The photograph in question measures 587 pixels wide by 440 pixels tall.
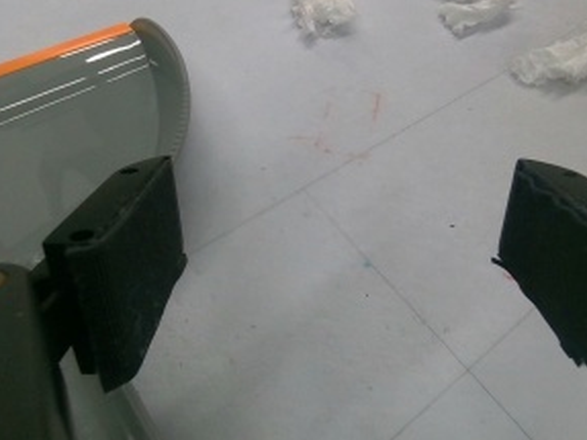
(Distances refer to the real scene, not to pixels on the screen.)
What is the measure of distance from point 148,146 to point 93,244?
13.0 centimetres

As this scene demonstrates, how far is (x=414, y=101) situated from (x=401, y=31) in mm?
54

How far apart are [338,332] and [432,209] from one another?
65 mm

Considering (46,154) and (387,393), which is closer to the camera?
(387,393)

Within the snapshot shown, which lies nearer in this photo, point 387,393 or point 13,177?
point 387,393

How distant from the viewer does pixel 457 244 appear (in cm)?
16.9

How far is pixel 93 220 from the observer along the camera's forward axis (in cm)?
7.9

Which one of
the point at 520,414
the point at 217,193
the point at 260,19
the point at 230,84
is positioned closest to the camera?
the point at 520,414

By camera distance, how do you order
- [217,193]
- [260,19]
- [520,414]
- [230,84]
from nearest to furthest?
[520,414] < [217,193] < [230,84] < [260,19]

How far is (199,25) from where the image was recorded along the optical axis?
243 mm

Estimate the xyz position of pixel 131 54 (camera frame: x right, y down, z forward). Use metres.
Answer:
(-0.079, -0.081, 0.221)

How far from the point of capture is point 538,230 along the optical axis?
89 millimetres

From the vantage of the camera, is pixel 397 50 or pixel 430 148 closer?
pixel 430 148

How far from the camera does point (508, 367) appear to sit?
0.471ft

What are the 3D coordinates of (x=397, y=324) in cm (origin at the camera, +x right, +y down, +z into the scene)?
(3.6, 3.6, 15.2)

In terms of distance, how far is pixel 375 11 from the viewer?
0.826ft

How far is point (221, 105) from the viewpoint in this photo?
210 millimetres

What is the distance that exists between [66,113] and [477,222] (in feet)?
0.607

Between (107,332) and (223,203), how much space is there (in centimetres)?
10.6

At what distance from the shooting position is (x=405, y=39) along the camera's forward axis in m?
0.238

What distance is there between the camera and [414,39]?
0.238m

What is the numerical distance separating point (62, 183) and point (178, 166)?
4.7cm

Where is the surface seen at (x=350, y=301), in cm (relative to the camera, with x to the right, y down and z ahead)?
(2.1, 2.9, 15.7)
